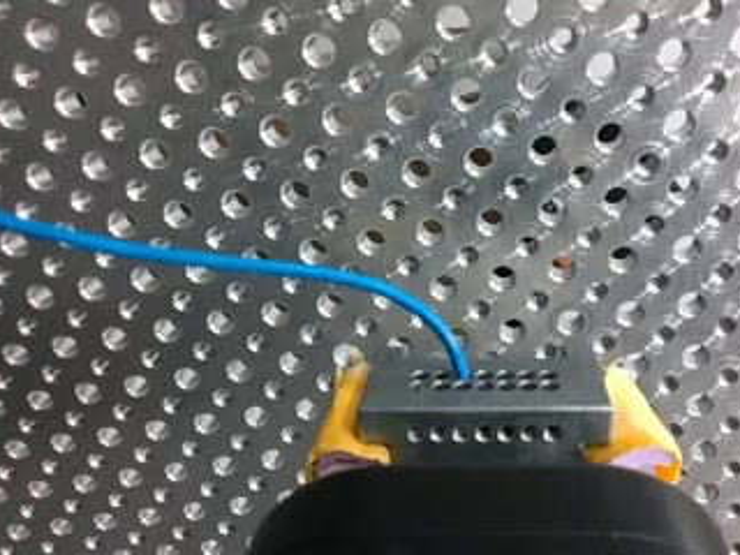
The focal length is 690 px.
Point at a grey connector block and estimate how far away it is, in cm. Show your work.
Location: (521, 415)
Edge pixels: (361, 411), (611, 411)
Span in pixels = 611 − 361 = 250 px
Actual span ≈ 4.0 cm
Distance from the camera = focal length × actual span / span in pixels = 690 × 4.0 / 250 = 11.0 cm
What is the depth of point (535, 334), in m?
0.241
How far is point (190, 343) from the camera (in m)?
0.249
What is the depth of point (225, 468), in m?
0.276
